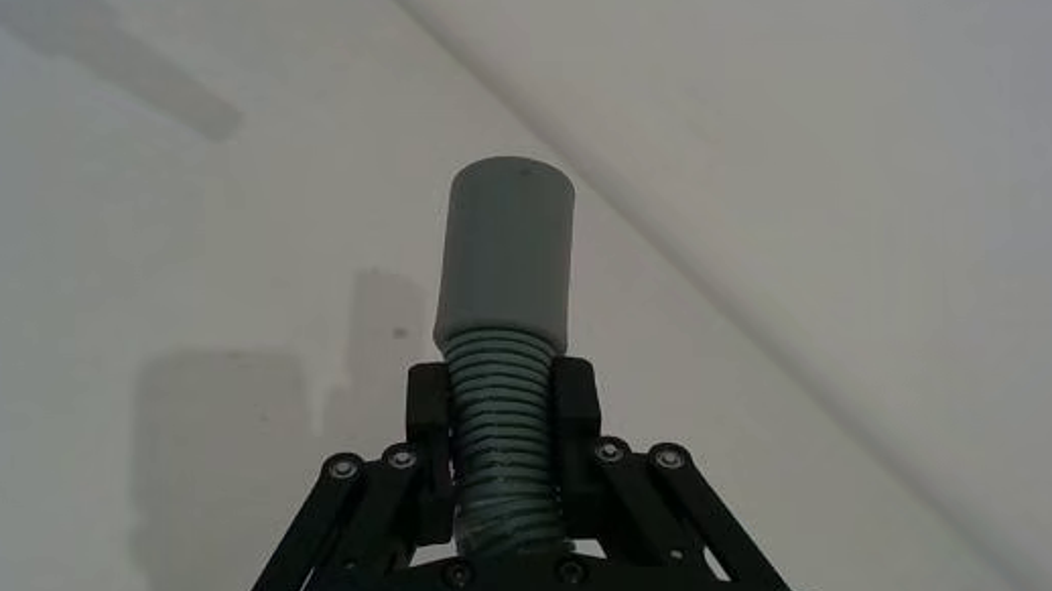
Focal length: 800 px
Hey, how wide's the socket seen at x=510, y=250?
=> approx. 2.9 centimeters
